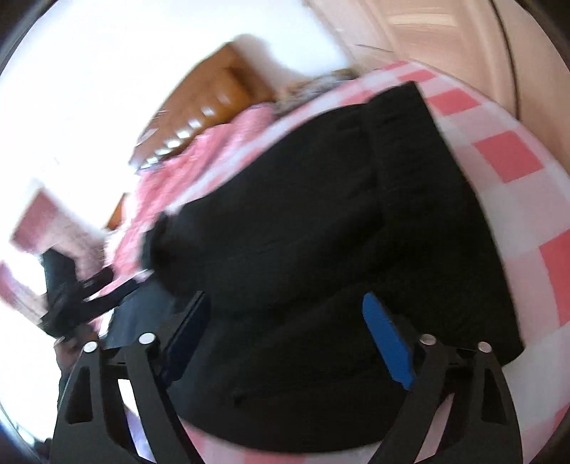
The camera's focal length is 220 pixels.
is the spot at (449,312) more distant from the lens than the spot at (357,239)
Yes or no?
no
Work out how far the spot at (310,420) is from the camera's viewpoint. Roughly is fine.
10 cm
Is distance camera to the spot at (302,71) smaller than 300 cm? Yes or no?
yes
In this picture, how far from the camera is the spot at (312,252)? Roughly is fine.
16 cm
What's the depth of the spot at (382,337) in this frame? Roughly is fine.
8 cm
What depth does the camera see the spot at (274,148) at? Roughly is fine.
24 cm
